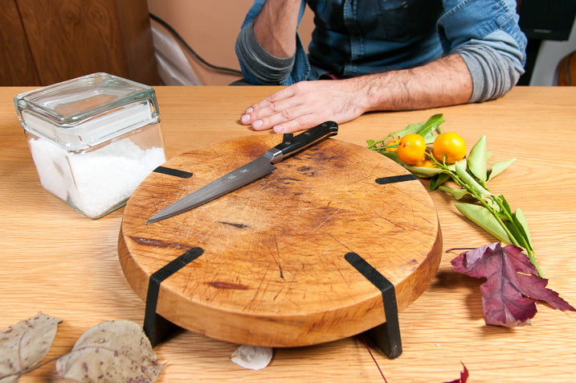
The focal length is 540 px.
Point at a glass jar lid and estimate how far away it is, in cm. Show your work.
Position in the image: (87, 109)
Edges: (18, 115), (157, 104)
Size in pixels = sqrt((157 - 18)**2 + (115 - 104)**2) = 139 px
Actual size ~ 15.7 cm
Distance = focal length * actual size / size in pixels = 540 * 15.7 / 139 = 61.0 cm
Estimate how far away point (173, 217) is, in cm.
56.0
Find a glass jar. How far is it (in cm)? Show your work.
Position in the image: (92, 139)
Edges: (15, 96), (150, 171)
Size in pixels = sqrt((150 - 15)**2 + (171 - 96)**2) = 154 px
Actual size ~ 17.8 cm
Distance = focal length * actual size / size in pixels = 540 * 17.8 / 154 = 62.4 cm
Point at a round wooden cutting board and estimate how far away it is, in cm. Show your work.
Position in the image: (282, 243)
Edges: (118, 250), (441, 236)
Size in pixels = sqrt((441 - 118)**2 + (250 - 236)**2) = 323 px
Actual size ~ 31.4 cm
Distance = focal length * actual size / size in pixels = 540 * 31.4 / 323 = 52.5 cm
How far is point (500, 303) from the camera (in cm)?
50.5
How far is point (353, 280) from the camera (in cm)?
47.7
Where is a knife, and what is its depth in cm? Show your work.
Position in the image: (248, 170)
Edges: (145, 224), (337, 124)
Size in pixels = sqrt((337 - 145)**2 + (224 - 124)**2) = 216 px
Actual size ~ 25.1 cm
Distance = focal length * actual size / size in pixels = 540 * 25.1 / 216 = 62.8 cm
